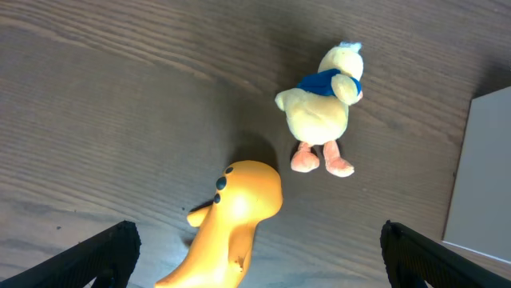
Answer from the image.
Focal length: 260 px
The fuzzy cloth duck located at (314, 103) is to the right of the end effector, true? yes
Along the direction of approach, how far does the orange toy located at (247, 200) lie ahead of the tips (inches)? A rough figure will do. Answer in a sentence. Along where the gripper points, the separation between its tips and the orange toy located at (247, 200) is 5 in.
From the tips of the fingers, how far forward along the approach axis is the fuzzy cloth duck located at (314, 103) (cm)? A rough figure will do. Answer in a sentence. The approach depth from the fingertips to the fuzzy cloth duck located at (314, 103) is about 18 cm.
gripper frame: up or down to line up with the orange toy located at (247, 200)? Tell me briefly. Move the gripper down.
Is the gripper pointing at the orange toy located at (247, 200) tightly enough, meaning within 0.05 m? no
